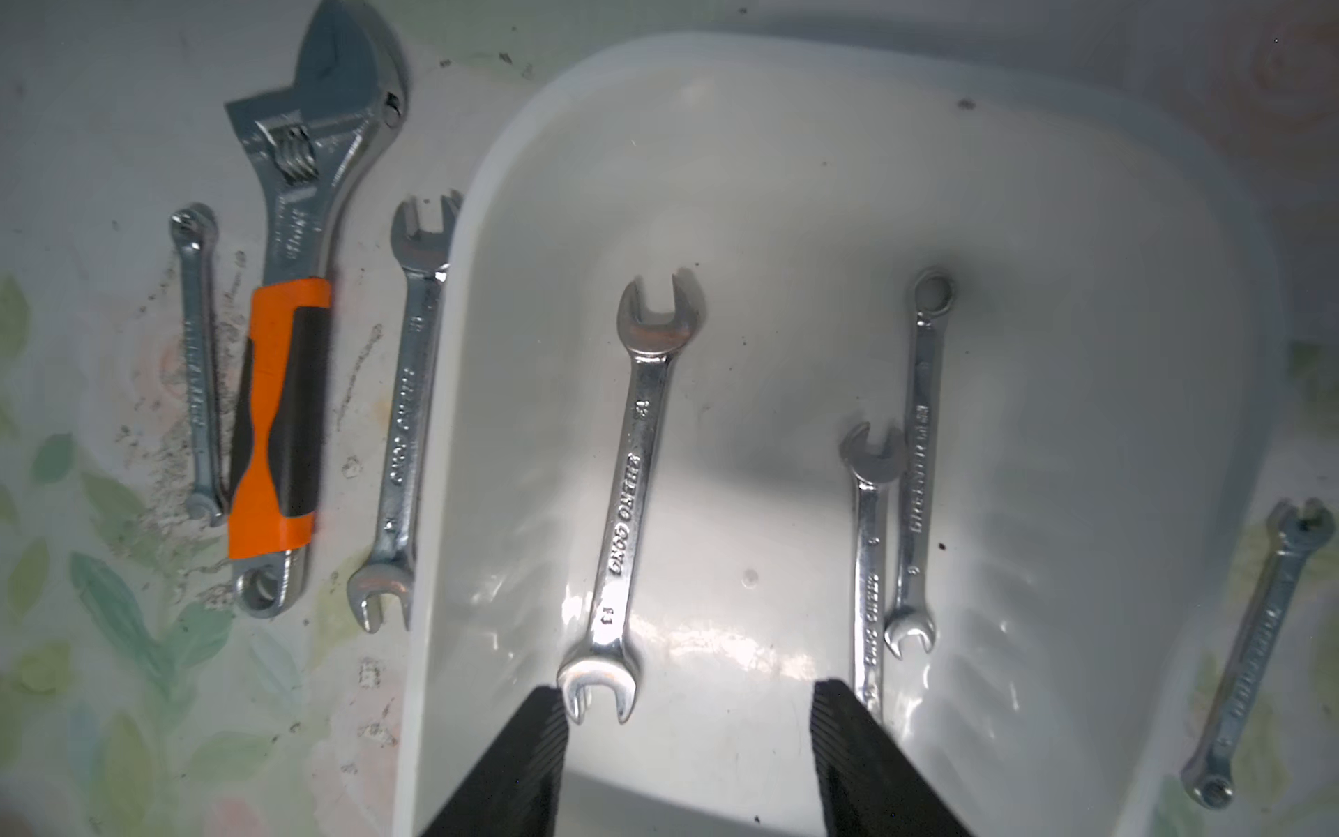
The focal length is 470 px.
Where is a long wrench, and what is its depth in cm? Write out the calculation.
Pixel: (637, 477)
Edges: (598, 687), (660, 314)
Apparent span = sqrt((660 - 598)^2 + (687 - 314)^2) = 378 px
Physical span: about 12.9 cm
Distance = focal length * physical span / apparent span = 470 * 12.9 / 378 = 16.0 cm
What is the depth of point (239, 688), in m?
0.20
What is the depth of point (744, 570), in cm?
16.7
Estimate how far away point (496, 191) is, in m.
0.10
